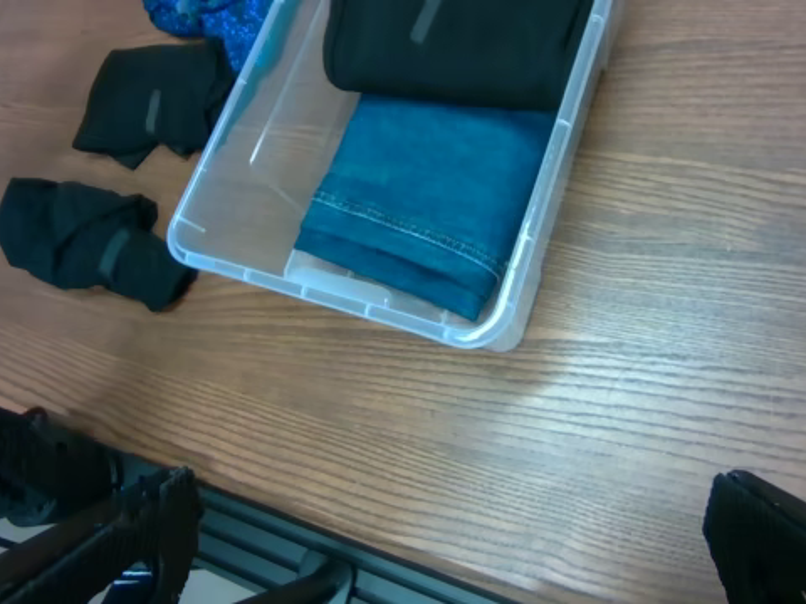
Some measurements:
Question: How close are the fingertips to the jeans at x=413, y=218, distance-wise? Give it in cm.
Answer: 36.1

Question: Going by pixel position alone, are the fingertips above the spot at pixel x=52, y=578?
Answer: yes

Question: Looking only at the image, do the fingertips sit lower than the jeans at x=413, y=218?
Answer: yes

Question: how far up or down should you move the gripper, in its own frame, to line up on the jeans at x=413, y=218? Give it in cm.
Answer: down 5.2

